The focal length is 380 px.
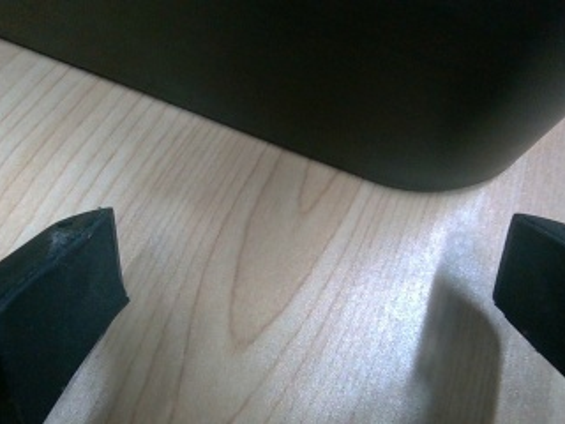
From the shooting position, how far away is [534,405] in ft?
0.297

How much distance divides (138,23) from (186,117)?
0.100 feet

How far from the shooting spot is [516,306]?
8.1cm

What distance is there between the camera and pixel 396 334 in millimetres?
95

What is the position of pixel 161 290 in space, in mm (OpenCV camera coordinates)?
(-30, 20, 95)

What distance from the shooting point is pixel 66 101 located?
11.8 cm

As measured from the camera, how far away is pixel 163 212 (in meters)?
0.104

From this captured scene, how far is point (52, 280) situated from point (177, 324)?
0.037 m

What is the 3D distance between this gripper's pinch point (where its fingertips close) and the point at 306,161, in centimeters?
2.3

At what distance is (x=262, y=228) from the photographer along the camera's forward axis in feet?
0.343

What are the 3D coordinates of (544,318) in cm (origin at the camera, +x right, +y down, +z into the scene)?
(5.0, 2.1, 7.4)

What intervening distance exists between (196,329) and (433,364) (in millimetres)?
58

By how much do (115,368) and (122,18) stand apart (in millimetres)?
85

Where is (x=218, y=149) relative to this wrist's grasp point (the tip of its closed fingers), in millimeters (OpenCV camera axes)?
(-26, -26, 1)

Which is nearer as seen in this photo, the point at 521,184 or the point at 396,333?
the point at 396,333

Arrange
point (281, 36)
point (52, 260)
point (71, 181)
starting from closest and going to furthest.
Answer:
point (52, 260), point (281, 36), point (71, 181)

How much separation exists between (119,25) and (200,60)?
2.4cm

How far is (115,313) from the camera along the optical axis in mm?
88

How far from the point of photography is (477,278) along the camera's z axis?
0.103 m

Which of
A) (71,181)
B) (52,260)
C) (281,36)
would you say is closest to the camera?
(52,260)

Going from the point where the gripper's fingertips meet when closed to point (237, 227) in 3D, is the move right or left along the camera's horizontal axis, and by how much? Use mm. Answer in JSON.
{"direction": "left", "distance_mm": 19}

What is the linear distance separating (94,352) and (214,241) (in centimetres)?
3.8

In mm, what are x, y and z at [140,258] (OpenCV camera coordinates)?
(-37, 12, 98)

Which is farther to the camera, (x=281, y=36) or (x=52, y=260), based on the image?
(x=281, y=36)

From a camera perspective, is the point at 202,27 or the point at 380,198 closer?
the point at 202,27

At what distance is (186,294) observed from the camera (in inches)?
3.75

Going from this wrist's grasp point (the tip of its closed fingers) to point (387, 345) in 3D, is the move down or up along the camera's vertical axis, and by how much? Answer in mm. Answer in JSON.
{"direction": "down", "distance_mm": 25}
